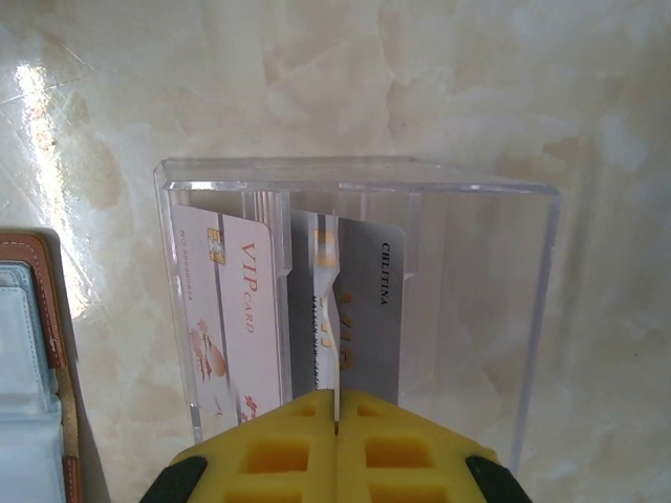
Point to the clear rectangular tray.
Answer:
(482, 315)

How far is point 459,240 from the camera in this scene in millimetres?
167

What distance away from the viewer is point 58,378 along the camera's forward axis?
0.570 feet

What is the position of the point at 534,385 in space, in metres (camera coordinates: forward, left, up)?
(0.190, -0.092, -0.060)

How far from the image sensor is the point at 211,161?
6.01 inches

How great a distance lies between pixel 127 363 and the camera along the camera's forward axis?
0.576 feet

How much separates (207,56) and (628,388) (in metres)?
0.232

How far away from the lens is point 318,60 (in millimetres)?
144

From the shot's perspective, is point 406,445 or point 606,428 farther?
point 606,428

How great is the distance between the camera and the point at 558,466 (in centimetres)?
20.5

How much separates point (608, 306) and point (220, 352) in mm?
165

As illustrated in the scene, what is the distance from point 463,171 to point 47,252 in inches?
6.45

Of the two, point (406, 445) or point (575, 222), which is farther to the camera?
point (575, 222)

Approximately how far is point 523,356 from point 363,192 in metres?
0.106

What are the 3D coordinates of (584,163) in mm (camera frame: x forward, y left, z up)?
(160, -98, 36)

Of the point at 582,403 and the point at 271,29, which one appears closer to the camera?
the point at 271,29

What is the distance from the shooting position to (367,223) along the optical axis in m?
0.112

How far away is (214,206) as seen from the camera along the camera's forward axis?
0.156 m
